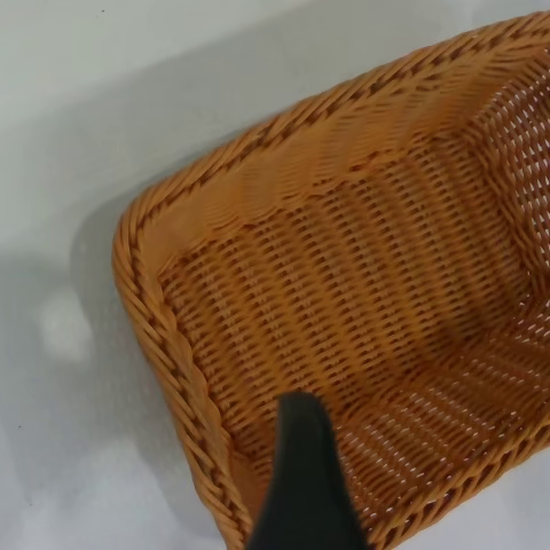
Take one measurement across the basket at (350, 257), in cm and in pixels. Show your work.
Physical size: about 21.3 cm
Opposite edges: (312, 98), (469, 497)
Apparent size = sqrt((469 - 312)^2 + (497 - 98)^2) = 429 px
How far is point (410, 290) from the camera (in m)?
0.44
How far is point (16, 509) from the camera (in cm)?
37.9
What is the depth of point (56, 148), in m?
0.40
